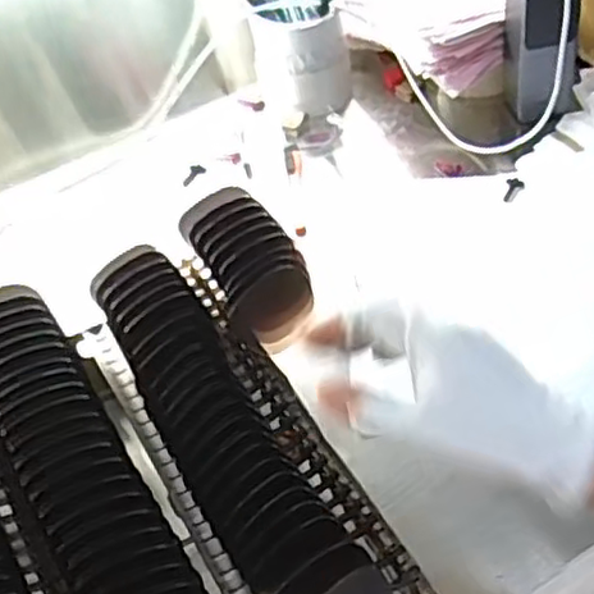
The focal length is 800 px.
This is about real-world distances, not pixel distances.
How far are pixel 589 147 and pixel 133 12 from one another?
0.420 meters

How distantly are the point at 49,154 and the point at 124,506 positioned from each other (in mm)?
528

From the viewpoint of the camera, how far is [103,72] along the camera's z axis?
83.2 centimetres

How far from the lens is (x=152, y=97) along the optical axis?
871mm

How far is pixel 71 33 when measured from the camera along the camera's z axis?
31.45 inches

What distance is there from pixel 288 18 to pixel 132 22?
0.469ft

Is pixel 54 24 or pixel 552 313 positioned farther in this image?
pixel 54 24

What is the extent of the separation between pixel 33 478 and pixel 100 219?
0.390 meters

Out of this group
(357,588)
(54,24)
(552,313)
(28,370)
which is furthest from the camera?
(54,24)

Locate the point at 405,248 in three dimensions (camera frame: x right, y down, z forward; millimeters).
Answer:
(92, -38, 679)

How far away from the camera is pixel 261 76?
848mm

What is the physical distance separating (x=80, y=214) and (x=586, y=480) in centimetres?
58.5

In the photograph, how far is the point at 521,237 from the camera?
660 mm

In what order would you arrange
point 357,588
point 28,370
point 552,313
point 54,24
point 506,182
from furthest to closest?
point 54,24 > point 506,182 > point 552,313 > point 28,370 > point 357,588

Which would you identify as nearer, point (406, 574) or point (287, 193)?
point (406, 574)

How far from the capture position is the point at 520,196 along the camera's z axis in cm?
69.3

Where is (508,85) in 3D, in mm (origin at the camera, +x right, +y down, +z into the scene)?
(203, -198, 779)

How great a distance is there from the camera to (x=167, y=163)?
2.665ft

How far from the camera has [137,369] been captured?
0.502m

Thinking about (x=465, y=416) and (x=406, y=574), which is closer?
(x=465, y=416)

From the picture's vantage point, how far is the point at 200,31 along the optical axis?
2.911 ft

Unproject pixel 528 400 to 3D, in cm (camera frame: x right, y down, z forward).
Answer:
(9.7, 4.3, 32.7)

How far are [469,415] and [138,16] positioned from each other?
59.0 centimetres
